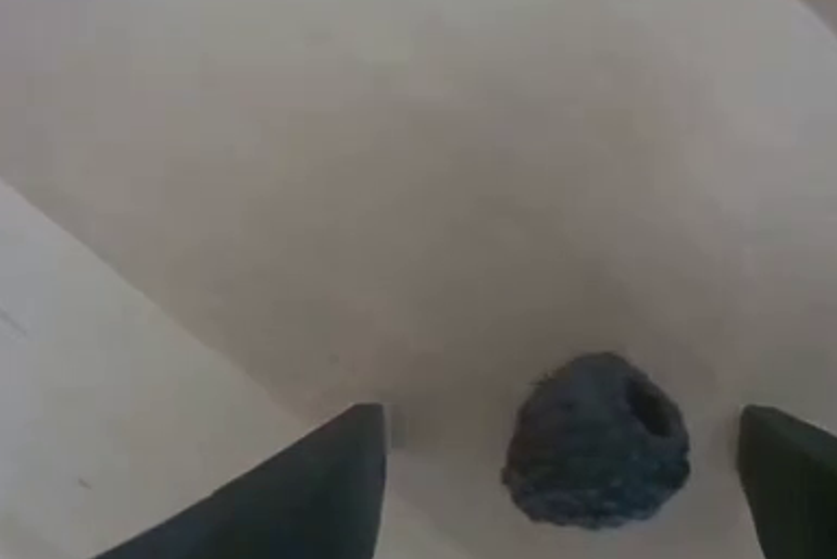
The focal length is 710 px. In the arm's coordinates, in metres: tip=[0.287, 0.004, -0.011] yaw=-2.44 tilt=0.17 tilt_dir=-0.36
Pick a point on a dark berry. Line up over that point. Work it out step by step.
Dark berry: pixel (598, 449)
Going straight down, the gripper lands at: (578, 439)
Offset right in the image ~ 0.003 m
Offset up in the image ~ 0.002 m
Image right, in the arm's axes = (cos(yaw), sin(yaw)) = (cos(-2.44), sin(-2.44)) = (-0.764, -0.645)
Image up, in the arm's axes = (-sin(yaw), cos(yaw)) = (0.645, -0.764)
Move = offset right * image right + offset up * image up = 0.003 * (-0.764, -0.645) + 0.002 * (0.645, -0.764) = (-0.001, -0.003) m
Target = tip + move = (0.287, 0.004) + (-0.001, -0.003) = (0.286, 0.001) m
Length of the move = sqrt((-0.001)**2 + (-0.003)**2) = 0.003 m
Lined up already (within 0.02 m)? 0.003 < 0.02, so yes
